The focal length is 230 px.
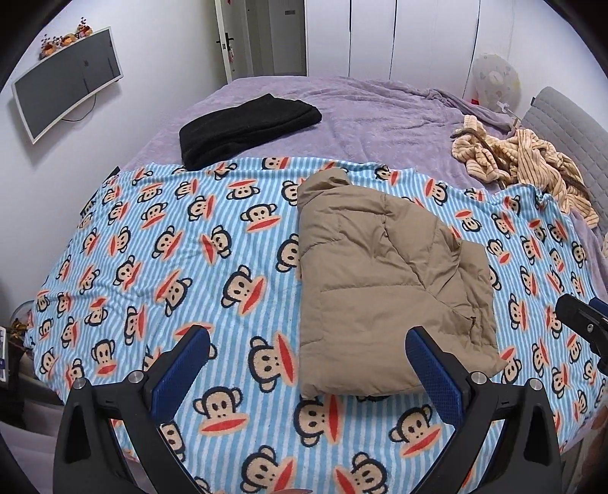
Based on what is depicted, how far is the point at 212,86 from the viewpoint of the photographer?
1.648 m

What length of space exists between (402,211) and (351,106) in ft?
2.404

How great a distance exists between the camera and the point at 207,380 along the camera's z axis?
0.286 metres

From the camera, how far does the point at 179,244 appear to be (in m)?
0.421

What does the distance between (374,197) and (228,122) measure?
1.881ft

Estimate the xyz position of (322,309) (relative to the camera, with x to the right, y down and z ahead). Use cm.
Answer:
(1.8, 5.6, 26.0)

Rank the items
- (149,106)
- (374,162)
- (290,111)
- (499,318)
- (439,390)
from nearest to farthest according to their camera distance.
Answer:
(439,390) → (499,318) → (374,162) → (290,111) → (149,106)

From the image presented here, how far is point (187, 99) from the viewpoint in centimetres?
143.6

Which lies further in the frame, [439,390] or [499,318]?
[499,318]

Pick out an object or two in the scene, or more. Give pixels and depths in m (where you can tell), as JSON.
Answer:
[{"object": "monkey-print blanket", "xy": [152, 247], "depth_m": 0.420}, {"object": "grey headboard", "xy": [570, 125]}, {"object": "purple bedspread", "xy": [380, 118], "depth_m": 0.740}]

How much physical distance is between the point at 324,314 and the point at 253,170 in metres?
0.413

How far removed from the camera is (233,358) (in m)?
0.309

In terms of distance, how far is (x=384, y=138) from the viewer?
663 millimetres

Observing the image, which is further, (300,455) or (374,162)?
(374,162)

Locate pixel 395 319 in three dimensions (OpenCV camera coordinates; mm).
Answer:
(96, 64, 236)

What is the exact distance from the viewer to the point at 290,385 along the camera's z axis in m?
0.294

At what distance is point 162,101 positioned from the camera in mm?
1194

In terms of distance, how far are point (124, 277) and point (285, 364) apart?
368 mm
